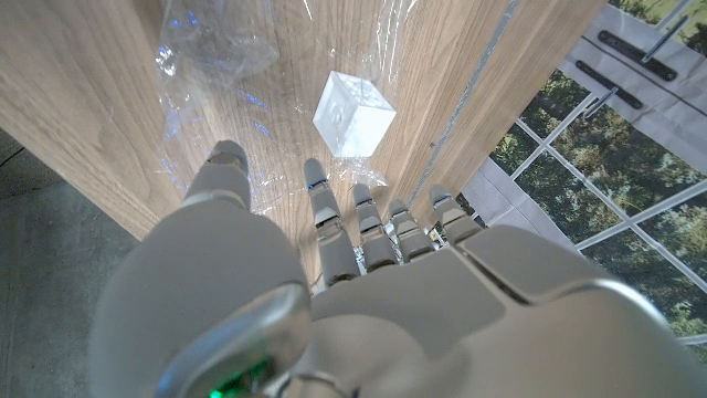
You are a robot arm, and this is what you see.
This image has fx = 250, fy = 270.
Is the distance from the camera to the spot at pixel 64,199 smaller than the distance from the camera to the plastic wrap located at 210,44? (yes/no) -> No.
Is the distance from the camera to the spot at pixel 493,152 smaller than the distance from the camera to the spot at pixel 166,33? (yes/no) -> No.
Is the distance from the camera to the spot at pixel 624,228 smaller than the distance from the camera to the spot at pixel 62,114? (yes/no) -> No.
Is the distance from the camera to the spot at pixel 558,237 smaller than the distance from the camera to the spot at pixel 176,196? (yes/no) -> No.
Distance from the spot at pixel 624,228 to the plastic wrap located at 210,44? Tell me briefly. -> The distance is about 708 millimetres.
